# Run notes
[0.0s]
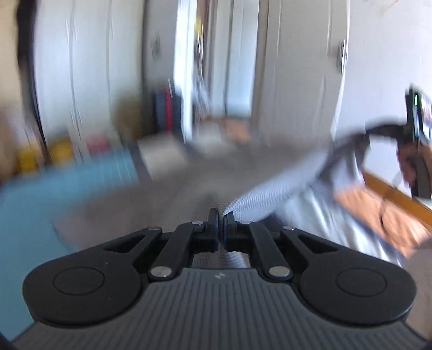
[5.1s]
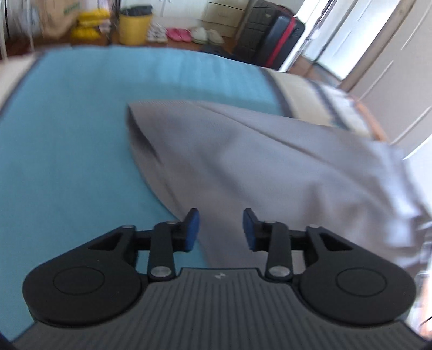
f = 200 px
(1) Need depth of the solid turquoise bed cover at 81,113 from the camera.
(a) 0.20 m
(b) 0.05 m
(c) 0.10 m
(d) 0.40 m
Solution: (a) 0.20 m
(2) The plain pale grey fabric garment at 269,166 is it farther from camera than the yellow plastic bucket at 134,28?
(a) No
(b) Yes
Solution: (a) No
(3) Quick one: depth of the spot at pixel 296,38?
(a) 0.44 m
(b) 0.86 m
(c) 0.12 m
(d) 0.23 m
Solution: (b) 0.86 m
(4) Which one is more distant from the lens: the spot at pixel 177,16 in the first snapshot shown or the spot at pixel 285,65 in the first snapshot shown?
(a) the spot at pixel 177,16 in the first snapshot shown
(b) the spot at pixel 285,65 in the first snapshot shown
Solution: (b) the spot at pixel 285,65 in the first snapshot shown
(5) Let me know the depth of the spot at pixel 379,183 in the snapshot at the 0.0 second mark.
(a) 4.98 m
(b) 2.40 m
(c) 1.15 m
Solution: (c) 1.15 m
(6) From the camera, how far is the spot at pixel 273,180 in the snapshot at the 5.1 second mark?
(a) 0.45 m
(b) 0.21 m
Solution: (b) 0.21 m
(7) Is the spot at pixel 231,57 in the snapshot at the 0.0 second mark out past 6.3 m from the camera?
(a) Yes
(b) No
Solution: (b) No
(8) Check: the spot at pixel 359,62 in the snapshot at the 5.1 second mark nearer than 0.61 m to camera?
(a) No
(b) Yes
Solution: (a) No
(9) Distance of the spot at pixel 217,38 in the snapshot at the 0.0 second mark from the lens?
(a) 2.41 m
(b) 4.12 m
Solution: (a) 2.41 m
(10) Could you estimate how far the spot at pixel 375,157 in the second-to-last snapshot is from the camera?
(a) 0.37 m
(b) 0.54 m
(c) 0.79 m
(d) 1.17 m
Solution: (d) 1.17 m
